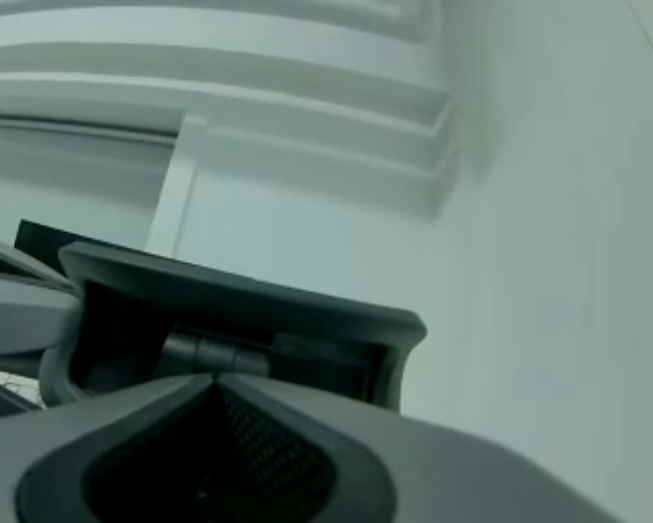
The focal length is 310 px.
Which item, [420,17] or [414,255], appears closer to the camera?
[420,17]

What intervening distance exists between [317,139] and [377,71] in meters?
0.360

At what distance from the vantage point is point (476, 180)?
1.118 meters

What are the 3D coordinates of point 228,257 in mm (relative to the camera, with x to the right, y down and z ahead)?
(-358, -12, 1120)

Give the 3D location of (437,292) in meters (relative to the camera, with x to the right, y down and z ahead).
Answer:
(0.416, 0.118, 1.232)

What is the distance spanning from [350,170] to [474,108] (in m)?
0.540

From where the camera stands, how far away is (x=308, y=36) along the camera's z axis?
1.059 m

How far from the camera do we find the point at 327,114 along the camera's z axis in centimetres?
123.7

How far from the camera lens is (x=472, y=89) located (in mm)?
1150

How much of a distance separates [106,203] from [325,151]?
3.416ft

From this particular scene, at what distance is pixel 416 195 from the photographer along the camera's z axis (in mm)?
1328

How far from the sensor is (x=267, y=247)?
1.162 m

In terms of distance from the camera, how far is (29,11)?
583 mm

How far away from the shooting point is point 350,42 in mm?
1106

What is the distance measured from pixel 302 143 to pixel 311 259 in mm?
475

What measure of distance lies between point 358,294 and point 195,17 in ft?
4.155

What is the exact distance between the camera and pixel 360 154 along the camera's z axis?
4.254 feet

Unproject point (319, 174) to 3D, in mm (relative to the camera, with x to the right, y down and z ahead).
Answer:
(-19, -344, 1244)

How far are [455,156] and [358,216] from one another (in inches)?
18.01

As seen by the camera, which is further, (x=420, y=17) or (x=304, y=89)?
(x=304, y=89)

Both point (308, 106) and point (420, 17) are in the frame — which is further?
point (308, 106)
